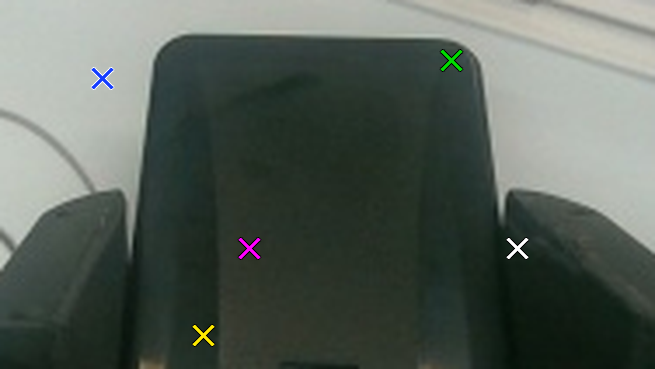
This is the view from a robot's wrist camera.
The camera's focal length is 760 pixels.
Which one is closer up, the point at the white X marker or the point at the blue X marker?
The point at the white X marker.

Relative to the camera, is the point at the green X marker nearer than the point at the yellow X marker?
No.

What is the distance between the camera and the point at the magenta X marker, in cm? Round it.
9 cm.

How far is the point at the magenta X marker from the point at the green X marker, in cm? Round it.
4 cm.

